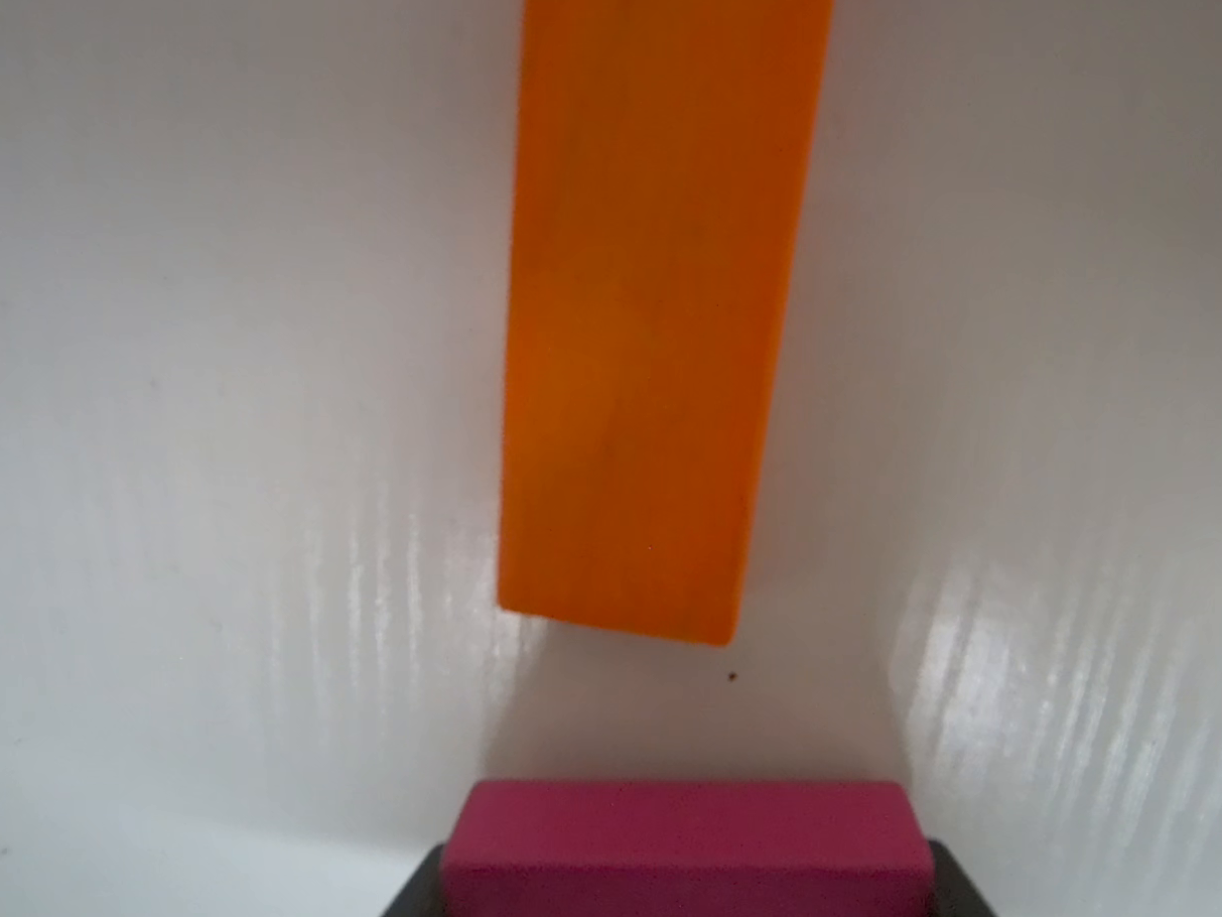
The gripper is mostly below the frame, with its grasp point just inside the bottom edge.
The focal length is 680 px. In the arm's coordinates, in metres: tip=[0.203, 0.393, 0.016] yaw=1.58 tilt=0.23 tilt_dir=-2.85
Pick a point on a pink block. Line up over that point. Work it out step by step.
Pink block: at (657, 910)
Where the gripper would land: (678, 897)
Offset right in the picture ≈ -0.002 m
Offset up in the picture ≈ 0.007 m
Picture right, in the arm's axes = (cos(yaw), sin(yaw)) = (cos(1.58), sin(1.58)) = (-0.009, 1.000)
Picture up, in the arm's axes = (-sin(yaw), cos(yaw)) = (-1.000, -0.009)
Move = offset right * picture right + offset up * picture up = -0.002 * (-0.009, 1.000) + 0.007 * (-1.000, -0.009) = (-0.007, -0.002) m
Target = tip + move = (0.203, 0.393) + (-0.007, -0.002) = (0.196, 0.391) m
Distance to move = sqrt((-0.007)^2 + (-0.002)^2) = 0.007 m
Lined up before the move (within 0.02 m)? 0.007 < 0.02, so yes
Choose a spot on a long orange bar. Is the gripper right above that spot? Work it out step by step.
Long orange bar: at (677, 7)
Where the gripper would land: (678, 897)
Offset right in the picture ≈ -0.001 m
Offset up in the picture ≈ 0.101 m
Picture right, in the arm's axes = (cos(yaw), sin(yaw)) = (cos(1.58), sin(1.58)) = (-0.009, 1.000)
Picture up, in the arm's axes = (-sin(yaw), cos(yaw)) = (-1.000, -0.009)
Move = offset right * picture right + offset up * picture up = -0.001 * (-0.009, 1.000) + 0.101 * (-1.000, -0.009) = (-0.101, -0.002) m
Target = tip + move = (0.203, 0.393) + (-0.101, -0.002) = (0.102, 0.391) m
Distance to move = sqrt((-0.101)^2 + (-0.002)^2) = 0.101 m
Lined up (within 0.02 m)? 0.101 >= 0.02, so no
